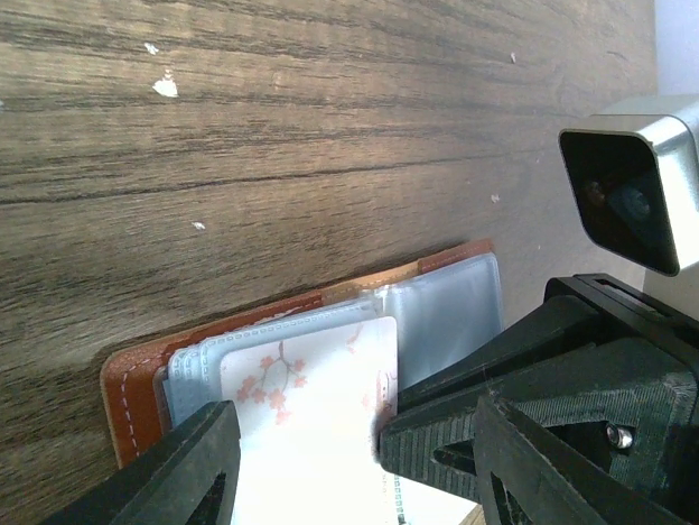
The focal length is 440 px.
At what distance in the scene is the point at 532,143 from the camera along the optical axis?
24.4 cm

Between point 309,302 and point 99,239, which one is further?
point 309,302

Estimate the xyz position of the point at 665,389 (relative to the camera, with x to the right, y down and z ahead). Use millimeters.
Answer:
(77, 31, 104)

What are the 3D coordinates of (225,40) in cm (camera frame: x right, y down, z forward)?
(-3.0, -5.3, 10.5)

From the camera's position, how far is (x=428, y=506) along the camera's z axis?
14.8 cm

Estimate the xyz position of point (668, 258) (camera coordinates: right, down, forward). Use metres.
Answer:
(0.085, -0.001, 0.115)

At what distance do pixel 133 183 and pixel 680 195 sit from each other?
12.5cm

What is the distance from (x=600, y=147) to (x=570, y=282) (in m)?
0.06

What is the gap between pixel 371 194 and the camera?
144 millimetres

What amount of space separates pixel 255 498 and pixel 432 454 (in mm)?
50

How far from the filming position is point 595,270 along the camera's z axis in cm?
33.6

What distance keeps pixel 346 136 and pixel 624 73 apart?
400mm

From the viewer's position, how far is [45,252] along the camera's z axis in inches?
3.10

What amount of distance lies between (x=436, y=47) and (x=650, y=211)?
0.339ft

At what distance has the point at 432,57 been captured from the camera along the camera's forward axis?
0.17 m

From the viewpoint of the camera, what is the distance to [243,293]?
10.9cm

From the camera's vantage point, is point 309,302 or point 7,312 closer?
point 7,312

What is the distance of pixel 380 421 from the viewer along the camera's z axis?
0.423 feet

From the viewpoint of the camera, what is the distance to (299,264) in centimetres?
12.2

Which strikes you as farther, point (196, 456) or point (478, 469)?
point (478, 469)

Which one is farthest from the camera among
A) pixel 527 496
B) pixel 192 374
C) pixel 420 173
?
pixel 420 173

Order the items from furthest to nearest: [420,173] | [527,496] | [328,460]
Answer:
[420,173] > [328,460] > [527,496]

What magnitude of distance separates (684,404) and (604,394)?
0.02m
